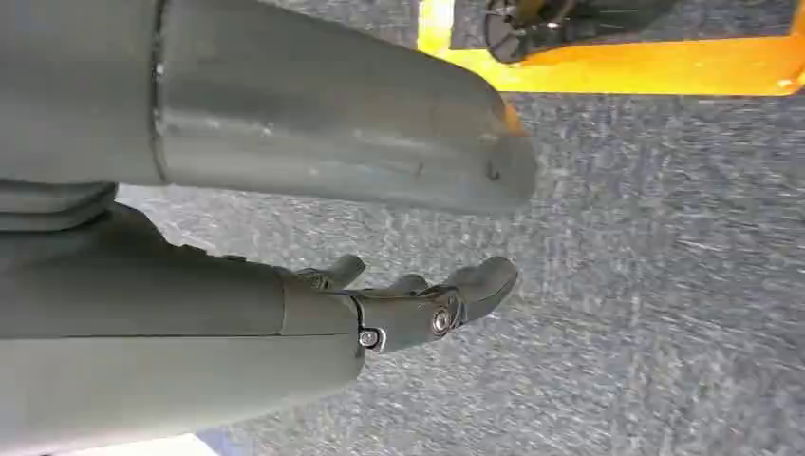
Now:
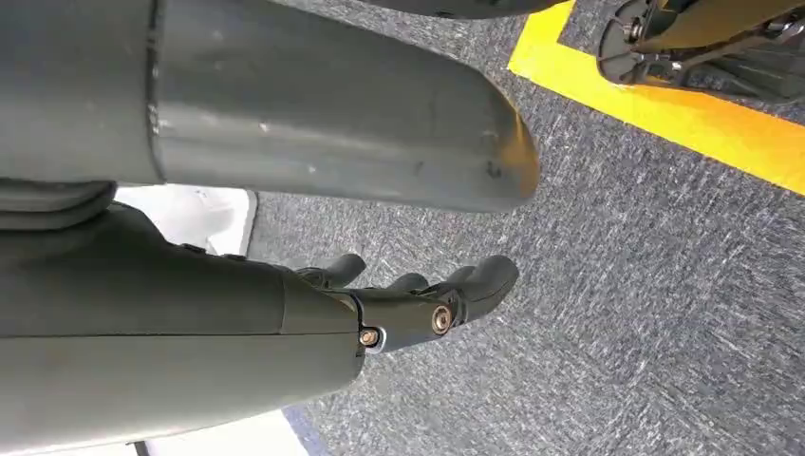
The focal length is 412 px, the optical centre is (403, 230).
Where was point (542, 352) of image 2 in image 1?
[542, 331]
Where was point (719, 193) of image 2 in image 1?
[631, 119]
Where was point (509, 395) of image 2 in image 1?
[528, 390]
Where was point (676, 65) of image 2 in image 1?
[552, 24]
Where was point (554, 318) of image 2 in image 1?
[541, 292]
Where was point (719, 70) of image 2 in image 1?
[586, 20]
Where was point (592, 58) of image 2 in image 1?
[484, 51]
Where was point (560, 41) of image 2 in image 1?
[452, 47]
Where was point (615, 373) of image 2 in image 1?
[616, 319]
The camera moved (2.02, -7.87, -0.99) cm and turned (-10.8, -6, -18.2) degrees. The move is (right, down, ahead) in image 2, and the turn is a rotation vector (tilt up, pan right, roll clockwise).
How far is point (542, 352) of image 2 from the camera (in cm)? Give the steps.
In image 1: (542, 331)
Lens distortion: small
Without the rotation = (542, 331) rotated by (10.8, 6, 18.2) degrees = (558, 300)
Parallax in y = 300 - 352 = -52 px
Pixels from centre = 300 - 230 = 70 px
Depth = (focal length * move down - pixels from centre * move ahead) / parallax = (412 * (-7.87) - 70 * (-0.99)) / (-52) = (-3242.44 - (-69.3)) / (-52) = -3173.14 / (-52) = 61.0 cm
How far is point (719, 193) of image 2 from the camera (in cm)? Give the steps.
In image 1: (631, 119)
Lens distortion: small
Without the rotation = (631, 119) rotated by (10.8, 6, 18.2) degrees = (746, 117)
Parallax in y = 117 - 193 = -76 px
Pixels from centre = 117 - 230 = -113 px
Depth = (focal length * move down - pixels from centre * move ahead) / parallax = (412 * (-7.87) - (-113) * (-0.99)) / (-76) = (-3242.44 - 111.87) / (-76) = -3354.31 / (-76) = 44.1 cm
